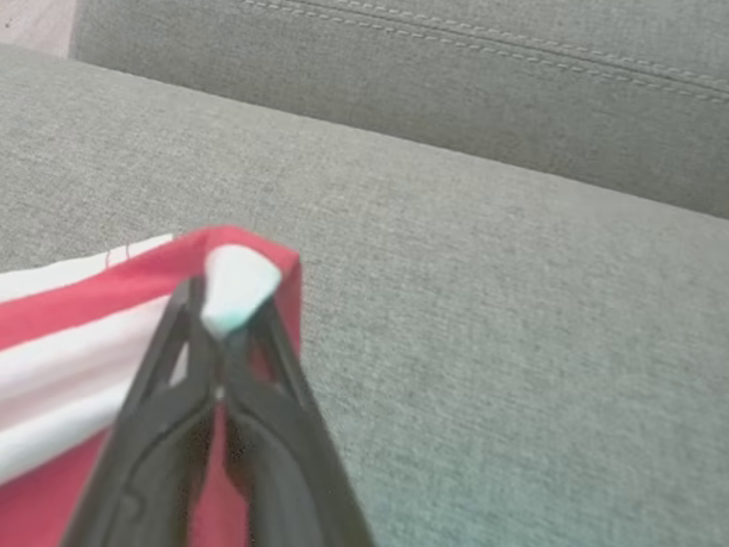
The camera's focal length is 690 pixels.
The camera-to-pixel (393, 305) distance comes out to 0.180 meters.
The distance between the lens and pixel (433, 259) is 0.194 meters.
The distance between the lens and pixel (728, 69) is 0.330 meters.
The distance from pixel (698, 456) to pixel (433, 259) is 0.073 meters.
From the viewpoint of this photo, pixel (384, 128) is 0.346 meters away.
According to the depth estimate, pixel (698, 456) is 0.169 meters from the camera.
